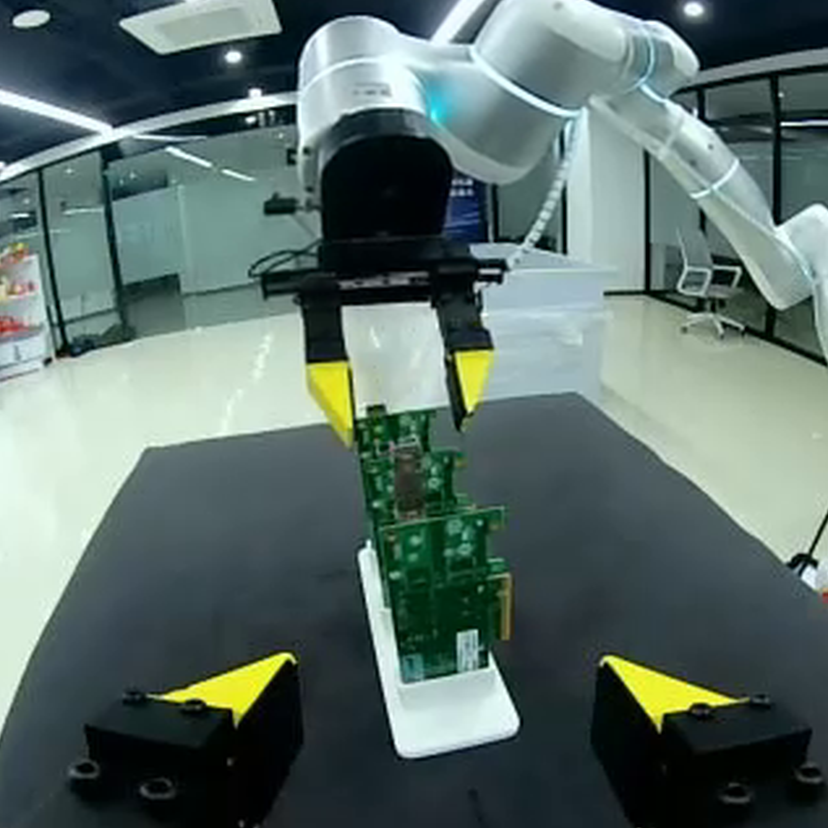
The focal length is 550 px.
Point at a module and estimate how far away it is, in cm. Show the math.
Location: (447, 589)
Edges: (377, 549), (499, 523)
Size in pixels = sqrt((499 - 377)^2 + (549 - 523)^2) = 125 px
Real size ≈ 6.5 cm
Distance = focal length * real size / size in pixels = 550 * 6.5 / 125 = 28.6 cm
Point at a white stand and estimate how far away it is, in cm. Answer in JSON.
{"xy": [466, 711], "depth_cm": 33.0}
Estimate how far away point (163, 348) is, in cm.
480.5
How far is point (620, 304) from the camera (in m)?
5.97
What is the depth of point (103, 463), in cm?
258.3
